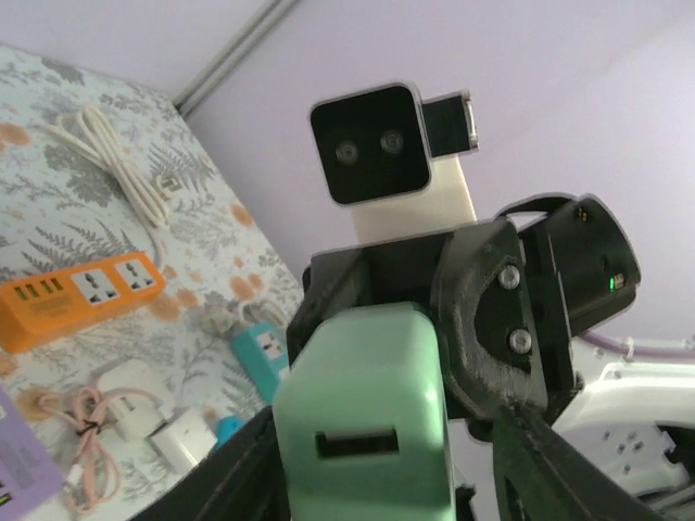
Query: So how far away from us is the point at (286, 398) in this picture?
Result: 7.2 cm
Query: From the point at (207, 398), how far is the point at (104, 265)?
Result: 17.0 cm
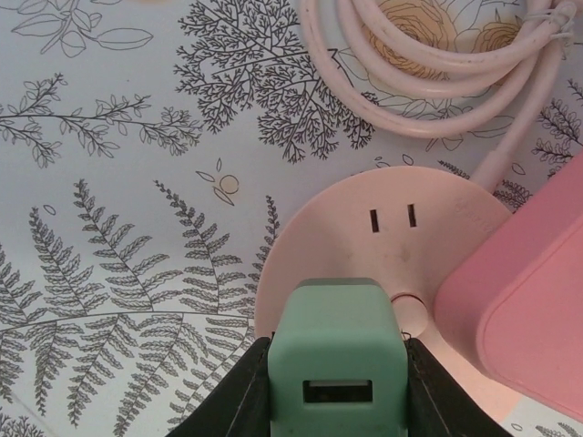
Query: So how far away from us is the point at (250, 74) in this picture?
Result: 15.6 cm
Query: From the point at (536, 104), how far is the point at (275, 388)?
Result: 15.1 cm
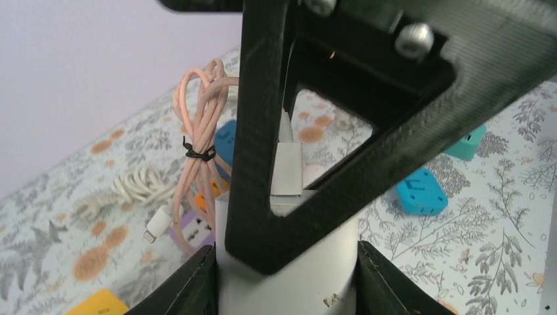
Query: So how far away from us is the point at (526, 174) in this picture?
Result: 35.7 cm
Query: From the point at (500, 299), how far is the point at (197, 24)?
Result: 72.7 cm
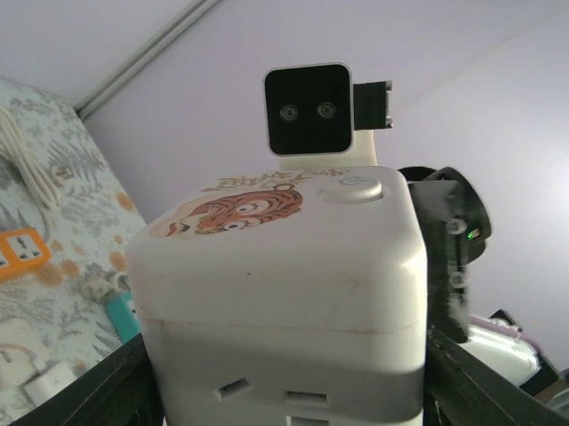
Query: So how far away from us is the point at (163, 70) in this picture?
Result: 83.7 cm
Query: From the point at (272, 75), how far is the point at (520, 101)?
Result: 68.7 cm
